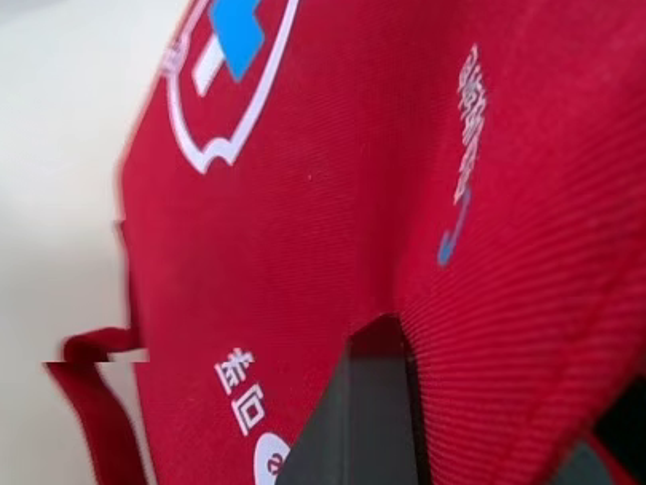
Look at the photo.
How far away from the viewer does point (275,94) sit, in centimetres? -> The camera is 14 centimeters from point (275,94).
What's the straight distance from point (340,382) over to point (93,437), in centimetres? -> About 14 centimeters, straight-line.
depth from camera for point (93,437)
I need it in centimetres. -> I'd estimate 19 centimeters.
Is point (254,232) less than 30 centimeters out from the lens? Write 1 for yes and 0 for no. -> 1
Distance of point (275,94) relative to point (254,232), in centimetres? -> I'd say 3 centimeters.
